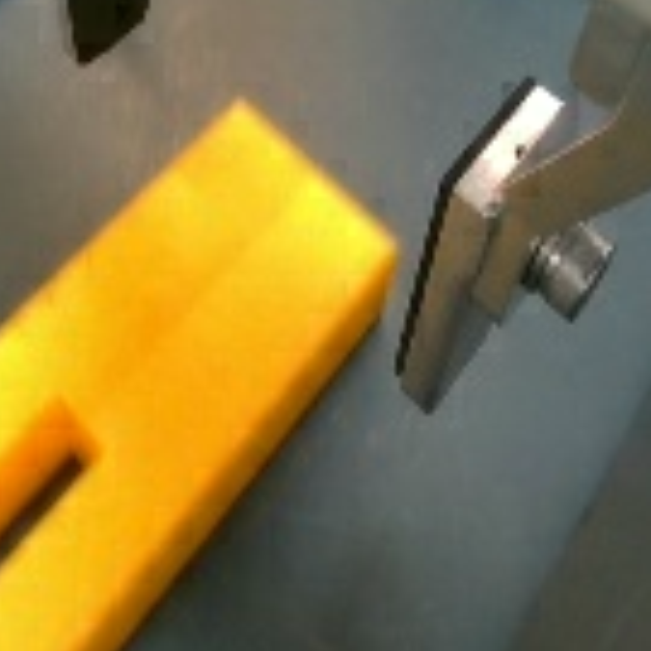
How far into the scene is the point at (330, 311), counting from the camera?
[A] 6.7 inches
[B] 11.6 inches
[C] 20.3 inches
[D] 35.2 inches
[A]
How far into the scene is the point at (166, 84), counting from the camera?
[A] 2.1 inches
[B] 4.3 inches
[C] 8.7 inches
[C]
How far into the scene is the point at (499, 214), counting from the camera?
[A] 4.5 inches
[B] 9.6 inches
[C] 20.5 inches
[A]
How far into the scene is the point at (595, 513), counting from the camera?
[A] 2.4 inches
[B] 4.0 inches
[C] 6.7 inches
[C]
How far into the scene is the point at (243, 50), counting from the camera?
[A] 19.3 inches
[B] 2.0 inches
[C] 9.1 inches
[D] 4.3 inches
[C]
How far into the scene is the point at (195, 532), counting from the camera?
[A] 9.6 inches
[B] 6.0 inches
[B]
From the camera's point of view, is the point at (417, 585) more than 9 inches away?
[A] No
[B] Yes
[A]
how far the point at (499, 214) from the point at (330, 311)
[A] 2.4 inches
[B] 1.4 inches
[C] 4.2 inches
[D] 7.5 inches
[A]
